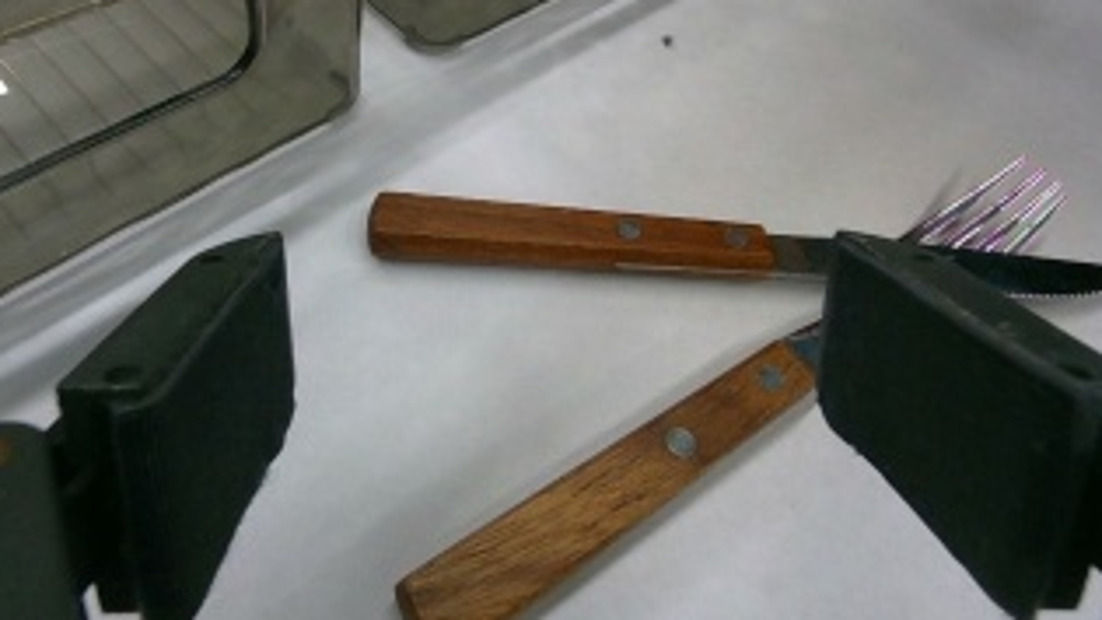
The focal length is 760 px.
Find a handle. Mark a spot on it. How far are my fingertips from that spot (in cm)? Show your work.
Where the fingertips would meet: at (561, 275), depth ≈ 11.4 cm
Handle: at (428, 229), depth ≈ 17.8 cm
Forward = object depth − fingertip depth = 17.8 − 11.4 = 6.4 cm
Right of the fingertips ≈ -2.5 cm
Down from the fingertips ≈ -0.6 cm
Straight-line distance = √(forward² + right² + down²) = √(6.4² + (-2.5)² + (-0.6)²) = 6.9 cm
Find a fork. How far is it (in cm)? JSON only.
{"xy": [498, 569], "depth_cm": 13.5}
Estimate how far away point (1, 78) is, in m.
0.194
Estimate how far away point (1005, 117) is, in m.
0.255
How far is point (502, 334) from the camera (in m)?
0.174
